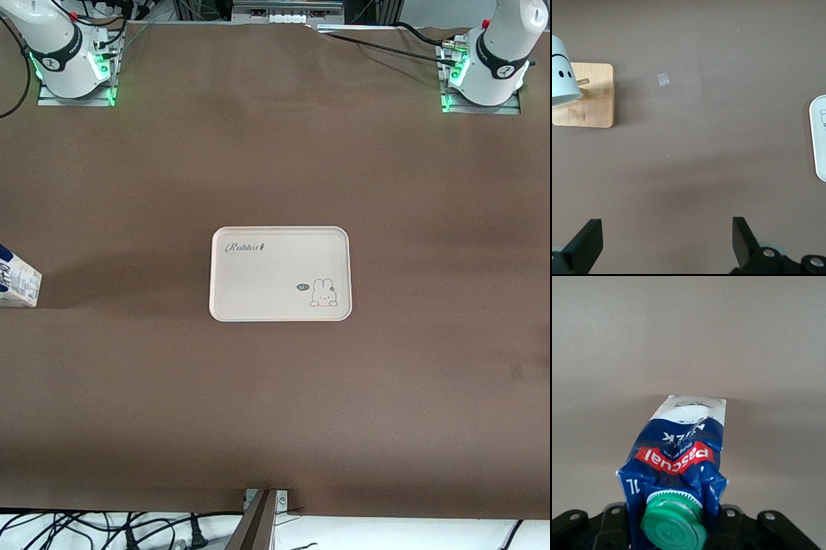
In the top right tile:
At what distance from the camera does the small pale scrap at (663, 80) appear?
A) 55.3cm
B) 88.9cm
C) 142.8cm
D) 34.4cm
A) 55.3cm
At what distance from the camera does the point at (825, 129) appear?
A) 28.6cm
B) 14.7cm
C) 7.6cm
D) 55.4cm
D) 55.4cm
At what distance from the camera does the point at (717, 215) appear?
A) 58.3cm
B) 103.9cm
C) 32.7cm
A) 58.3cm
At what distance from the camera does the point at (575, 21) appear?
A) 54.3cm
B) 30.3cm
A) 54.3cm
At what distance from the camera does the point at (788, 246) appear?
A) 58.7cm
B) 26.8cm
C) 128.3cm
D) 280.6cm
A) 58.7cm
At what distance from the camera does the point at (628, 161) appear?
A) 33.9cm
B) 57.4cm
B) 57.4cm
